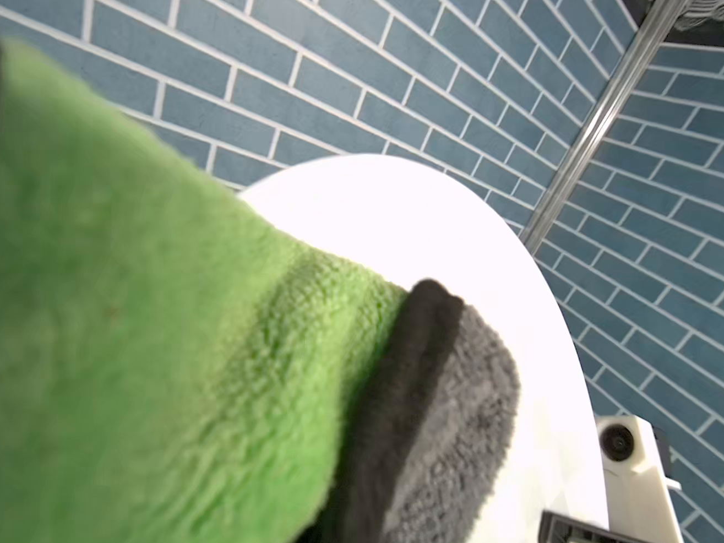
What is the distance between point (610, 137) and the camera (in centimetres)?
67.6

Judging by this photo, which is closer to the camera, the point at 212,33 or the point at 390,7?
the point at 212,33

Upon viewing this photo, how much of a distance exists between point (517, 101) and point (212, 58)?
1.509 ft

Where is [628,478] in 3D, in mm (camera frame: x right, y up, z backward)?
(155, -112, -201)

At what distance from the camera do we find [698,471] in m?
0.517

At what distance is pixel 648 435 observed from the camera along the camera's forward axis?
20.3cm

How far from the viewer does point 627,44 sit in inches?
25.68

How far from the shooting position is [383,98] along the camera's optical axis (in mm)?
500

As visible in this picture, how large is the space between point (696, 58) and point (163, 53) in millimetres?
776

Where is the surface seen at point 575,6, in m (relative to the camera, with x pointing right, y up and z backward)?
(0.325, 0.376, -0.560)

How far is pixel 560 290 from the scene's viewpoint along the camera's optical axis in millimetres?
716

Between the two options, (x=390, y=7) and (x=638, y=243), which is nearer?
(x=390, y=7)

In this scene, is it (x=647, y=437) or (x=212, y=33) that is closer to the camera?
(x=647, y=437)

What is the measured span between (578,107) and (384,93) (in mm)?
416

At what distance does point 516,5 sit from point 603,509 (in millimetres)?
575

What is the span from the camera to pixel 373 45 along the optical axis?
0.459 m

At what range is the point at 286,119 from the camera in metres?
0.461
